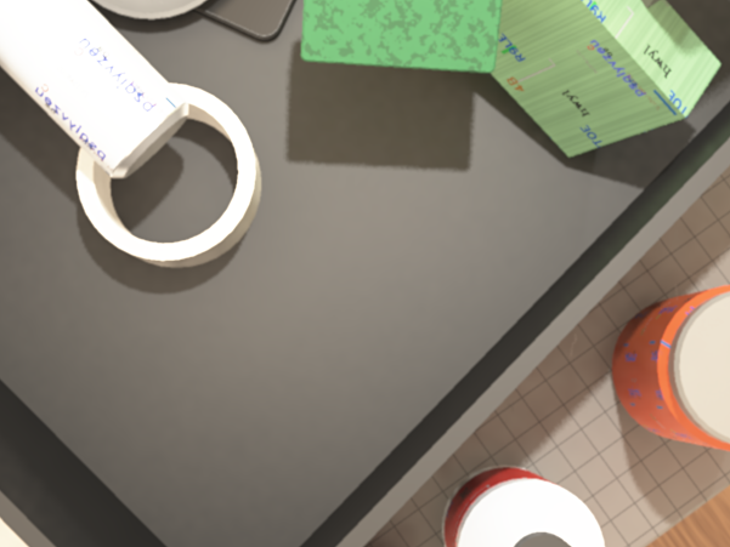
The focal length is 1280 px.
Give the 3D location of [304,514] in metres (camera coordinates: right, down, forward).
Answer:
(-0.033, 0.131, 0.696)

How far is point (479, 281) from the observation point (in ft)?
2.318

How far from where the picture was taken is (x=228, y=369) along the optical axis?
2.301ft

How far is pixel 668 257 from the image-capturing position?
712 mm

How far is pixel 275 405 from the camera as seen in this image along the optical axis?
2.297ft

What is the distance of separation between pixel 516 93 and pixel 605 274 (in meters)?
0.172

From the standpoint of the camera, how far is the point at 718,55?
2.355 feet

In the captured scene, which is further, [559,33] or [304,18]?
[559,33]

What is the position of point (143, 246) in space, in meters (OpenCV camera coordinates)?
(-0.114, -0.014, 0.658)

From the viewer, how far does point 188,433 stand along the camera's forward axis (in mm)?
698

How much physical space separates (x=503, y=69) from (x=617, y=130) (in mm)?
67

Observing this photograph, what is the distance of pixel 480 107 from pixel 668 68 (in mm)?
126

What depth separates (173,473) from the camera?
0.697 m

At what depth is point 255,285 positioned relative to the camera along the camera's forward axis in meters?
0.705

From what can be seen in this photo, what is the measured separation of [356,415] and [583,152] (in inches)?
7.38

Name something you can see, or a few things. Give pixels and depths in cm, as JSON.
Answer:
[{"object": "can", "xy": [61, 49], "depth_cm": 60.7}, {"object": "bottle", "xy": [522, 542], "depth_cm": 55.2}, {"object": "jar", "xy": [720, 368], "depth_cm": 57.7}]
